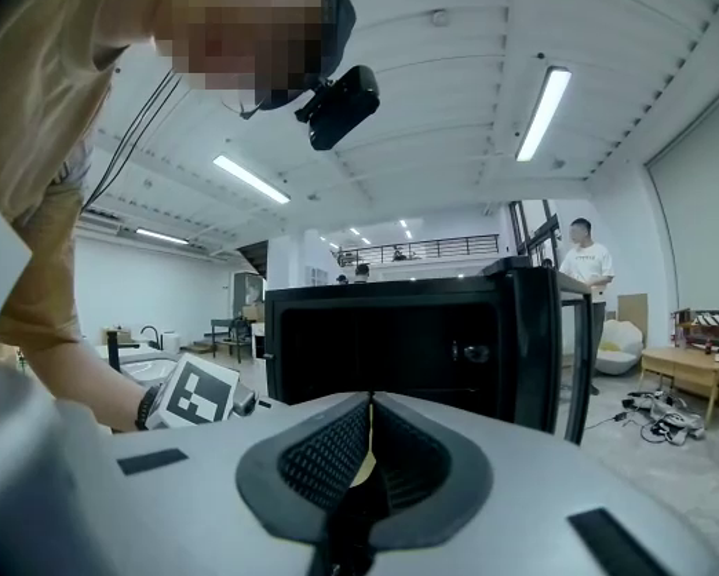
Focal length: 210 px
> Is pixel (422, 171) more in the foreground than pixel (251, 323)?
Yes
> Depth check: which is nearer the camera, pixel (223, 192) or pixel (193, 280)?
Pixel (223, 192)
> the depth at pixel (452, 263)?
451 cm
